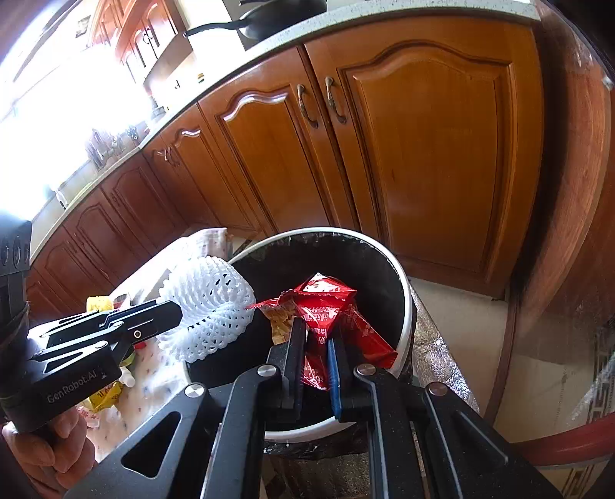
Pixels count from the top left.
Say the depth of point (145,395). Report lengths in m. Return JSON.
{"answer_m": 0.186}
Measure the straight-line distance from the black liner located at (382,288) to point (271,455). Report lengths in m. Return JSON.
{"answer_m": 0.171}
need distance point (401,205) to point (239,151)
Report lengths in m. Return JSON.
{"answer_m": 0.532}
